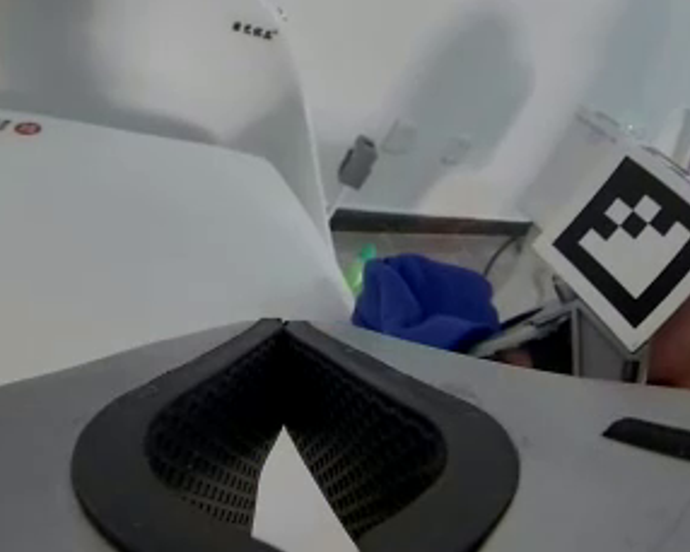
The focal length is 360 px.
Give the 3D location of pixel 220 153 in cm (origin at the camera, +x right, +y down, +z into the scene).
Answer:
(-12.2, -11.8, 33.1)

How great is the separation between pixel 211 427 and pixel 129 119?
350 millimetres

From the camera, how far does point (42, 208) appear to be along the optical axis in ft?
0.654

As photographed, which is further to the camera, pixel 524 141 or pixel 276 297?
pixel 524 141

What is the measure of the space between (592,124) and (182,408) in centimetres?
109.4

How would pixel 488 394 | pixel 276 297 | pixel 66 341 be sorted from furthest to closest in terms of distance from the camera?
pixel 276 297, pixel 66 341, pixel 488 394

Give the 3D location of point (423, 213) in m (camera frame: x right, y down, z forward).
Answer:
(0.279, -0.211, 1.295)

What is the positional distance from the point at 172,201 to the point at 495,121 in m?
1.125

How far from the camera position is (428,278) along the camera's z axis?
0.265 meters

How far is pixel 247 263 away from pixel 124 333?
0.352 ft

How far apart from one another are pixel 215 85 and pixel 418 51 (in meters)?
0.638

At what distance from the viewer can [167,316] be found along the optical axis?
22.9 cm

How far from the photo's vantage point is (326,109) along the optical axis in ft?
2.610

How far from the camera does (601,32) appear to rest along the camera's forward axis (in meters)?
1.019

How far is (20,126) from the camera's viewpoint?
0.671ft

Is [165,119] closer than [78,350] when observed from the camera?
No

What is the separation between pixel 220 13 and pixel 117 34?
0.112m

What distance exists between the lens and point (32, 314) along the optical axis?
6.95 inches

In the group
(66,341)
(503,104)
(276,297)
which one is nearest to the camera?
(66,341)

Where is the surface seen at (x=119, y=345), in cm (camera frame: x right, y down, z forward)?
(-13.2, 5.0, 20.4)

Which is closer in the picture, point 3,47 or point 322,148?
point 3,47

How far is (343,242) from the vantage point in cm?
116.1

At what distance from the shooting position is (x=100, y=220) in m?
0.225
